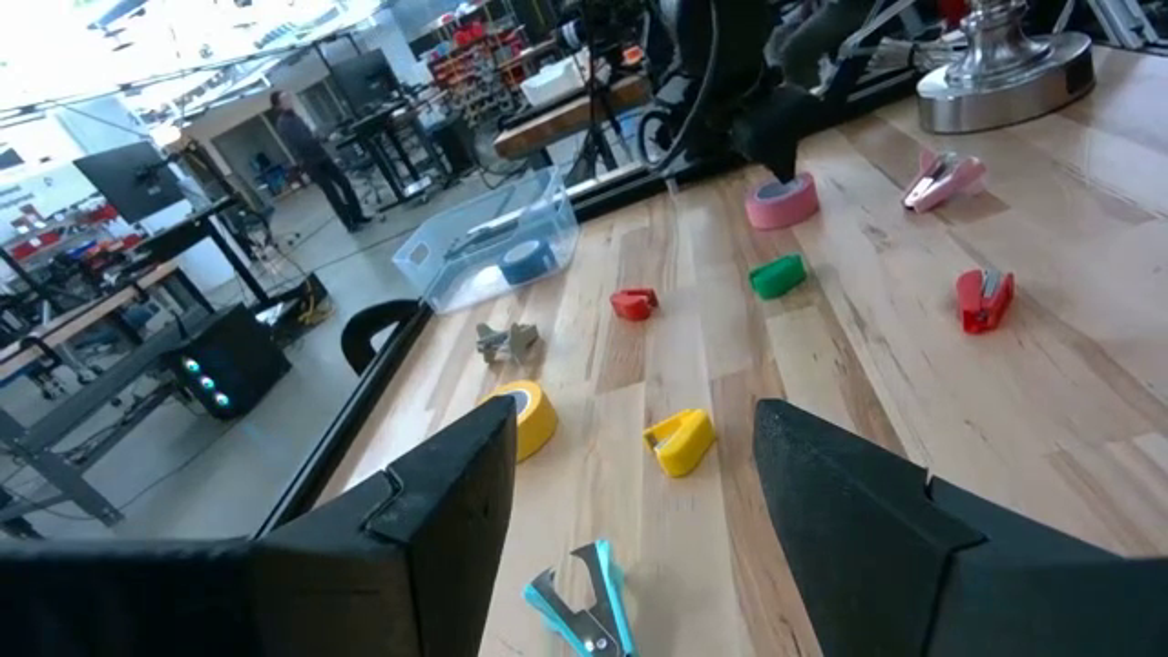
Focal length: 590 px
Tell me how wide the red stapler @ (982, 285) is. 27 mm.
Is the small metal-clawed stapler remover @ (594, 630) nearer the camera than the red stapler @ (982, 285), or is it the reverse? The small metal-clawed stapler remover.
